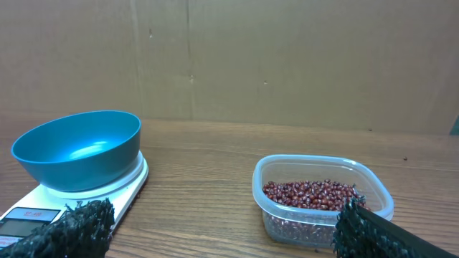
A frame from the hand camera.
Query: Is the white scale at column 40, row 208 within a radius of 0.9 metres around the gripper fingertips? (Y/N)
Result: Y
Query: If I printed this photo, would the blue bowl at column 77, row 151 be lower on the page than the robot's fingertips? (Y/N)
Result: N
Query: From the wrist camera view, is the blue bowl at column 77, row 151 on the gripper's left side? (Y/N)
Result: Y
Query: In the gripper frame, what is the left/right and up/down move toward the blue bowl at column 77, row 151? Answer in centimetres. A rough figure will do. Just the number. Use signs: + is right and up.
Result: -26, -13
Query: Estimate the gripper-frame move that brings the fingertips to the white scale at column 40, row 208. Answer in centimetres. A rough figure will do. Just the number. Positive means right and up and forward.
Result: -26, -16, 17
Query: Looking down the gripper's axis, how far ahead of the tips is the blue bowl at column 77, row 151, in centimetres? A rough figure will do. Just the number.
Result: 28
